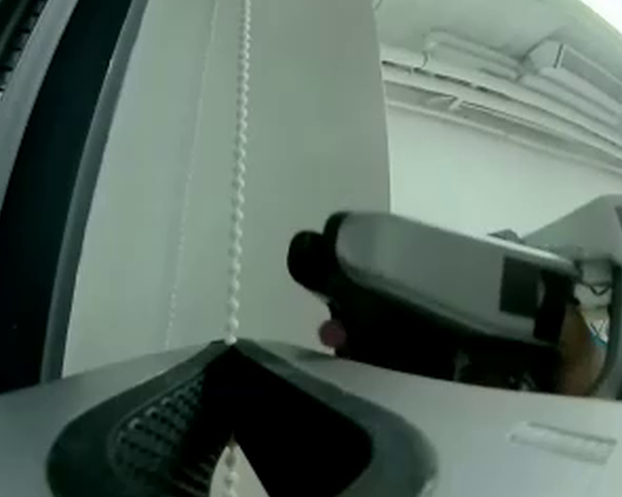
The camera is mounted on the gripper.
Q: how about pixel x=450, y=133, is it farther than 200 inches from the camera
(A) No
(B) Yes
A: (A) No
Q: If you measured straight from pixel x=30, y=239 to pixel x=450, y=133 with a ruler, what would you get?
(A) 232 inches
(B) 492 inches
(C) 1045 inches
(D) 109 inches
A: (D) 109 inches
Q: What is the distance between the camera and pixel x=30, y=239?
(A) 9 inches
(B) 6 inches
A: (B) 6 inches
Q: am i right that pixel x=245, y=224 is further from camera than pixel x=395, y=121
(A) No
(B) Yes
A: (A) No
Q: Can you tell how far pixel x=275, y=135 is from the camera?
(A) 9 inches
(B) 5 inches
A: (A) 9 inches
